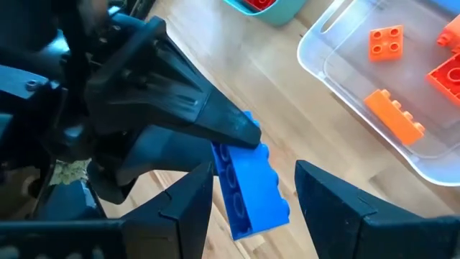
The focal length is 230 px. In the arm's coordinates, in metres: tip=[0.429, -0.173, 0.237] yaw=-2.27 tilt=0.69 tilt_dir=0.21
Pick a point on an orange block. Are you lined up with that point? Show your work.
Orange block: at (407, 130)
Going straight down, the gripper lands at: (342, 150)
Offset right in the image ≈ 0.070 m
Offset up in the image ≈ 0.024 m
Image right, in the arm's axes = (cos(yaw), sin(yaw)) = (cos(-2.27), sin(-2.27)) = (-0.644, -0.765)
Image up, in the arm's axes = (-sin(yaw), cos(yaw)) = (0.765, -0.644)
Move = offset right * image right + offset up * image up = 0.070 * (-0.644, -0.765) + 0.024 * (0.765, -0.644) = (-0.027, -0.069) m
New position = tip + move = (0.429, -0.173) + (-0.027, -0.069) = (0.402, -0.242) m
Length of the move = sqrt((-0.027)^2 + (-0.069)^2) = 0.074 m
Lined up (within 0.02 m)? 0.074 >= 0.02, so no
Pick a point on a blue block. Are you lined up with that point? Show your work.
Blue block: at (256, 206)
Going straight down, the gripper lands at: (342, 150)
Offset right in the image ≈ -0.005 m
Offset up in the image ≈ -0.020 m
Image right, in the arm's axes = (cos(yaw), sin(yaw)) = (cos(-2.27), sin(-2.27)) = (-0.644, -0.765)
Image up, in the arm's axes = (-sin(yaw), cos(yaw)) = (0.765, -0.644)
Move = offset right * image right + offset up * image up = -0.005 * (-0.644, -0.765) + (-0.020) * (0.765, -0.644) = (-0.012, 0.017) m
New position = tip + move = (0.429, -0.173) + (-0.012, 0.017) = (0.417, -0.156) m
Length of the move = sqrt((-0.012)^2 + 0.017^2) = 0.021 m
Lined up (within 0.02 m)? 0.021 >= 0.02, so no
